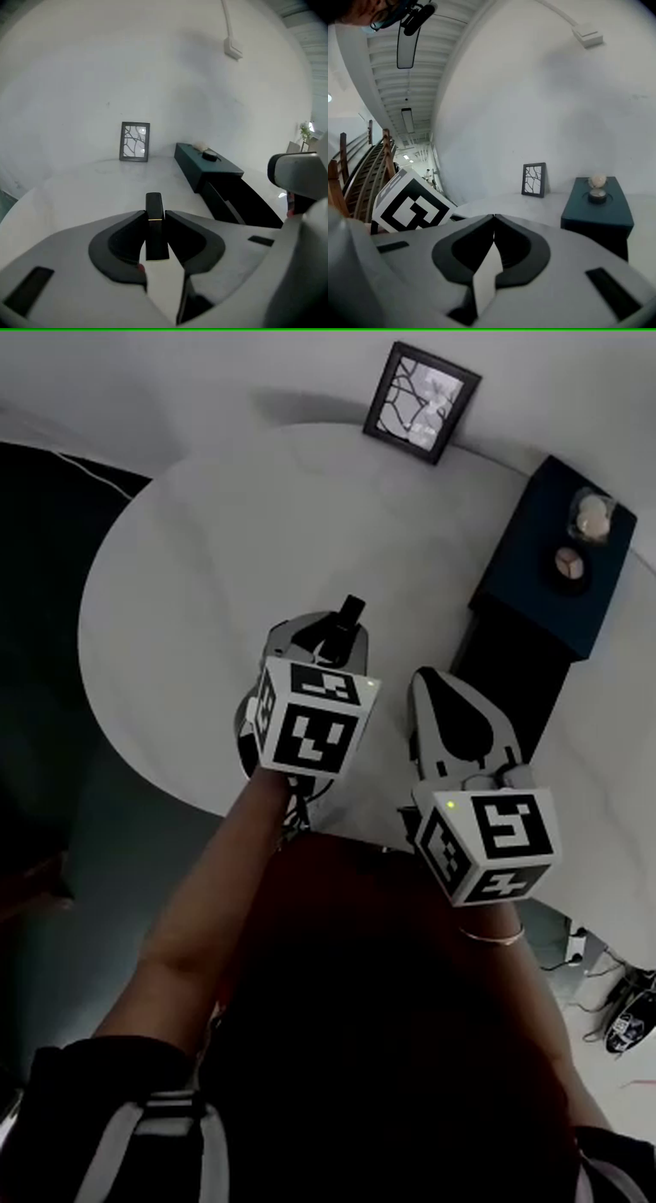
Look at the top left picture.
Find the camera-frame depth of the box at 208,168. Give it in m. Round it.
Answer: 0.24 m
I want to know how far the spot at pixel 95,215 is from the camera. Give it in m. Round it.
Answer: 0.15 m
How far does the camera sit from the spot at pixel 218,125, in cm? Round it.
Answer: 41 cm
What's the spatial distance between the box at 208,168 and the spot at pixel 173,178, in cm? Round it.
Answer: 11 cm
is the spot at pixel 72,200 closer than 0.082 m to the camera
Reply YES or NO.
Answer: NO
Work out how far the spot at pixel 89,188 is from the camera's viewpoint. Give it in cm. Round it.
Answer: 21 cm
